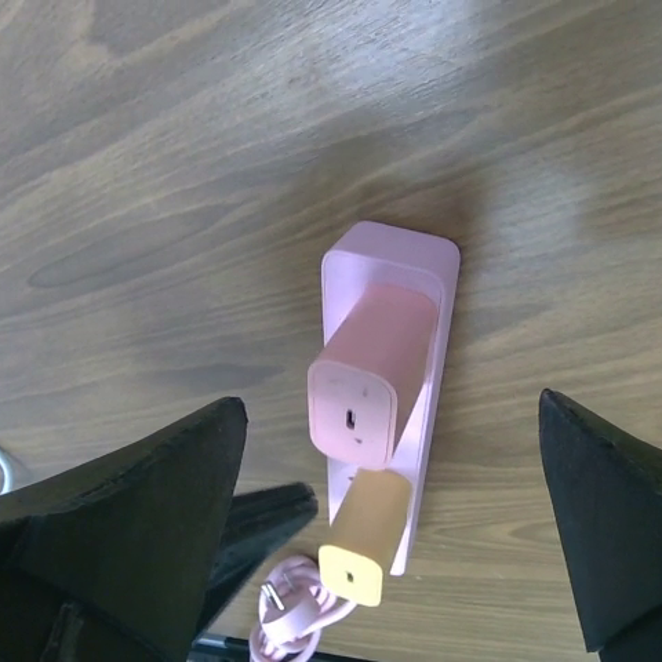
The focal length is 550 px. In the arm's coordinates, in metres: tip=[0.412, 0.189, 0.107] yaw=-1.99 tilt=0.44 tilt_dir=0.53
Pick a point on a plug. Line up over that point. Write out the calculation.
Plug: pixel (368, 373)
Going straight down, the gripper lands at: (401, 386)
Offset right in the image ~ -0.007 m
Offset up in the image ~ 0.008 m
Image right, in the arm's axes = (cos(yaw), sin(yaw)) = (cos(-1.99), sin(-1.99)) = (-0.407, -0.913)
Image up, in the arm's axes = (-sin(yaw), cos(yaw)) = (0.913, -0.407)
Move = offset right * image right + offset up * image up = -0.007 * (-0.407, -0.913) + 0.008 * (0.913, -0.407) = (0.010, 0.003) m
Target = tip + move = (0.412, 0.189) + (0.010, 0.003) = (0.422, 0.192) m
Distance to move = sqrt(0.010**2 + 0.003**2) = 0.010 m
Lined up to begin with (within 0.02 m)? 0.010 < 0.02, so yes
